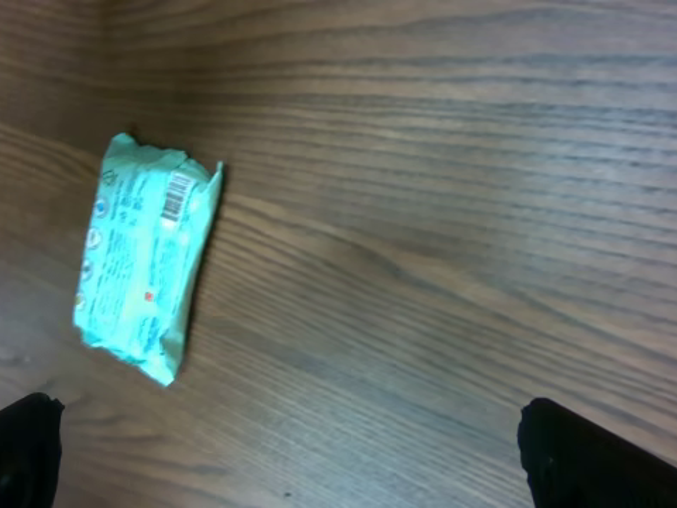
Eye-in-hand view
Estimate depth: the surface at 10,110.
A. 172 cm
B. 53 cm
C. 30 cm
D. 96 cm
C.
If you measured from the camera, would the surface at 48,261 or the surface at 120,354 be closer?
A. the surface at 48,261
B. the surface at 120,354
B.
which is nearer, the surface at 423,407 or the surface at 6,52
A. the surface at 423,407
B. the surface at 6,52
A.
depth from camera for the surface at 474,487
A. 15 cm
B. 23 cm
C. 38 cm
B.
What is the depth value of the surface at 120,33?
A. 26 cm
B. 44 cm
A.
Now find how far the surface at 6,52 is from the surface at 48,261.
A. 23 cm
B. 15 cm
B.
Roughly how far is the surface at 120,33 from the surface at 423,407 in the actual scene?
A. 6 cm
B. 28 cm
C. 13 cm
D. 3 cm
B.
